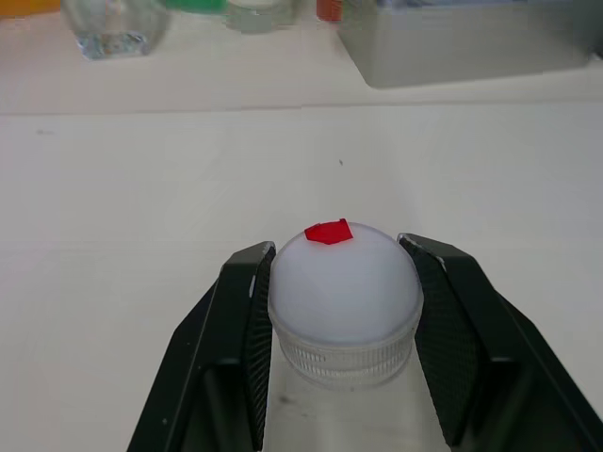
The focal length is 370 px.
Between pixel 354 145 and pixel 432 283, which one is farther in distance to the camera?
pixel 354 145

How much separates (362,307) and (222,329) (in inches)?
1.14

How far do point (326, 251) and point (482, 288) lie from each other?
0.112 ft

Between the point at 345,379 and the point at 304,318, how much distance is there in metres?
0.016

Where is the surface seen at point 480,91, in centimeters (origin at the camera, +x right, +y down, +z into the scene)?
(13.5, -9.9, 27.5)

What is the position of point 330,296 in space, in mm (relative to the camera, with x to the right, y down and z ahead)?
(6, 15, 79)

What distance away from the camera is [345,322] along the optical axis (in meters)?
0.075

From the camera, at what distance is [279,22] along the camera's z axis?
0.348 metres

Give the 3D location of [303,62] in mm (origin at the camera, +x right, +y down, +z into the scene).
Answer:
(3, -134, 307)

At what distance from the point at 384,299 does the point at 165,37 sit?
14.13 inches

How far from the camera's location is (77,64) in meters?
0.311

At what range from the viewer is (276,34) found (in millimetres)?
347

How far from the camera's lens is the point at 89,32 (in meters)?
0.279

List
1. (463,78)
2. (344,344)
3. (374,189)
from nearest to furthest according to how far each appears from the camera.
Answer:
(344,344) < (374,189) < (463,78)

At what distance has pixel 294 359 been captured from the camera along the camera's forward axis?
0.083 m

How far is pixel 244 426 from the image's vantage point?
6.4 cm

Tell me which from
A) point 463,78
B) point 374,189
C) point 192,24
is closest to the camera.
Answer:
point 374,189

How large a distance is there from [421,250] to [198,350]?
53 mm

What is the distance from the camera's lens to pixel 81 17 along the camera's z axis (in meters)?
0.271

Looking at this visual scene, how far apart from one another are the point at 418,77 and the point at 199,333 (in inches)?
10.06

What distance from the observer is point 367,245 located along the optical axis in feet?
0.288

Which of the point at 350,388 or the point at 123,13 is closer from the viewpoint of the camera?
the point at 350,388
